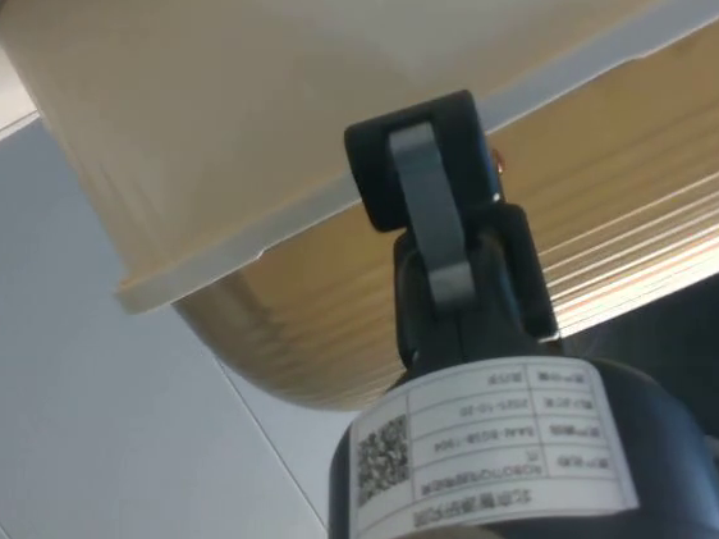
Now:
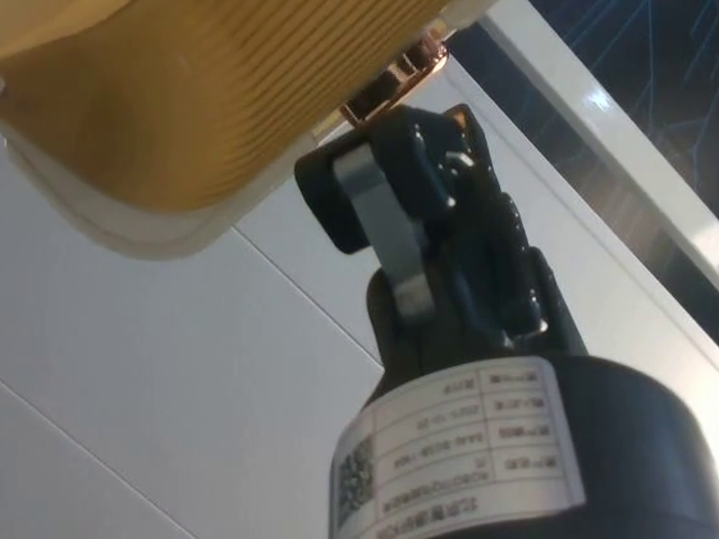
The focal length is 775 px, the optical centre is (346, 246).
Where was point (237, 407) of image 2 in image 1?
[161, 516]
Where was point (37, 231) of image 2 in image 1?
[22, 307]
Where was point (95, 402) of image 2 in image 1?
[25, 485]
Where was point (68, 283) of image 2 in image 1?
[35, 363]
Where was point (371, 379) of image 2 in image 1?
[294, 512]
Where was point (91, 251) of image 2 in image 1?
[67, 337]
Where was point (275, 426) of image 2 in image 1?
out of view
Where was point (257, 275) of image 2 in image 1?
[215, 391]
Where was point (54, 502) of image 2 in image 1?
out of view
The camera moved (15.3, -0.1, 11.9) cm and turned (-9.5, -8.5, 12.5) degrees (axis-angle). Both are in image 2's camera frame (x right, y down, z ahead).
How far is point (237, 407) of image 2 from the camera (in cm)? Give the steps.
In image 1: (161, 516)
Lens distortion: small
With the camera's turn undone = (161, 516) rotated by (9.5, 8.5, -12.5) degrees = (329, 395)
Disparity in x = 329 − 237 = 92 px
Pixels from centre = 329 − 346 = -17 px
Depth = (focal length × move right − pixels from centre × move ahead) ÷ disparity = (775 × 15.3 − (-17) × 11.9) ÷ 92 = (11857.5 − (-202.3)) ÷ 92 = 12059.8 ÷ 92 = 131.1 cm
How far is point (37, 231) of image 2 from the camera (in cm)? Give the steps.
In image 1: (22, 307)
Lens distortion: small
With the camera's turn undone = (22, 307) rotated by (9.5, 8.5, -12.5) degrees = (157, 232)
Disparity in x = 157 − 37 = 120 px
Pixels from centre = 157 − 346 = -189 px
Depth = (focal length × move right − pixels from centre × move ahead) ÷ disparity = (775 × 15.3 − (-189) × 11.9) ÷ 120 = (11857.5 − (-2249.1)) ÷ 120 = 14106.6 ÷ 120 = 117.6 cm
